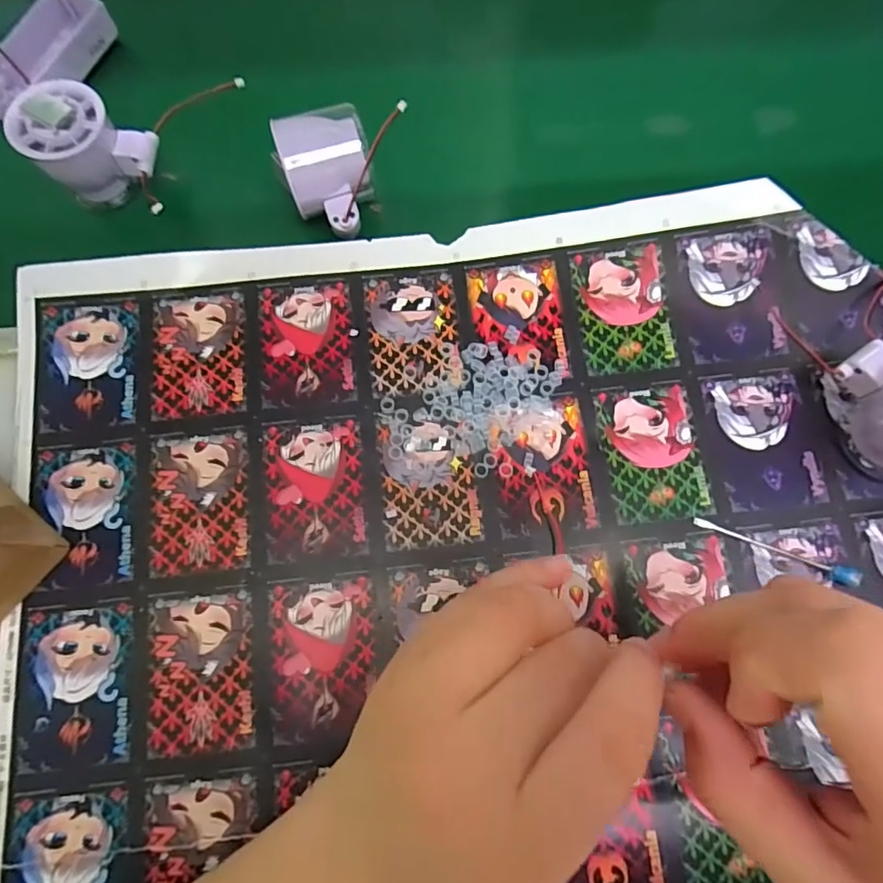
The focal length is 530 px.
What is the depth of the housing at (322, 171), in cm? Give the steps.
Edge pixels: (314, 110), (344, 239)
Real size across the line of sight: about 8.4 cm
Size in the image = sqrt((344 - 314)^2 + (239 - 110)^2) = 132 px
Distance = focal length * real size / size in the image = 530 * 8.4 / 132 = 33.7 cm
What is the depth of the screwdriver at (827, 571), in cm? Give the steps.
Edge pixels: (693, 523), (861, 580)
Real size across the line of sight: about 9.9 cm
Size in the image = sqrt((861 - 693)^2 + (580 - 523)^2) = 177 px
Distance = focal length * real size / size in the image = 530 * 9.9 / 177 = 29.6 cm
